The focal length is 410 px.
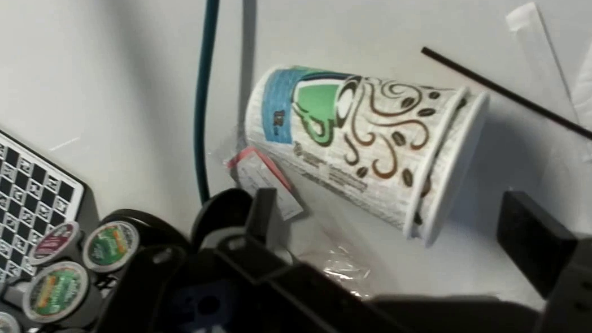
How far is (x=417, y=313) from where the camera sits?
91 millimetres

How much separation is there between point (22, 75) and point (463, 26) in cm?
42.2

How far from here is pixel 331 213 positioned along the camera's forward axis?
13.08 inches

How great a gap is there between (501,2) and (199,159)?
232 mm

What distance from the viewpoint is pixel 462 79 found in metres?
0.239

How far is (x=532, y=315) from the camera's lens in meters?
0.091

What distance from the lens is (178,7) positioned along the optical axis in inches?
11.99

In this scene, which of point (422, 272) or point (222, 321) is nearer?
point (222, 321)

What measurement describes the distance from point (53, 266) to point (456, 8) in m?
0.367

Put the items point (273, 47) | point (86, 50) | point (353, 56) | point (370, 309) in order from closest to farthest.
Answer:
point (370, 309) → point (353, 56) → point (273, 47) → point (86, 50)

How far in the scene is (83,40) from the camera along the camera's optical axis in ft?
1.203

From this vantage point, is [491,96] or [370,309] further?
[491,96]

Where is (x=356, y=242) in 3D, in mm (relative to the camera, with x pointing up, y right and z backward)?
(-62, 49, -334)

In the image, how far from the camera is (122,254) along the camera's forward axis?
0.387m

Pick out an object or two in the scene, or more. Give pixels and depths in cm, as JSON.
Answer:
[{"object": "black stirrer", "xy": [521, 99], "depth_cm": 22.8}]

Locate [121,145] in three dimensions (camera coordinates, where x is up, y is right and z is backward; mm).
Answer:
(21, -170, -411)

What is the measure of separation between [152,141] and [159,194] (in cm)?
6.1

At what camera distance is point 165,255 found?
0.108 m
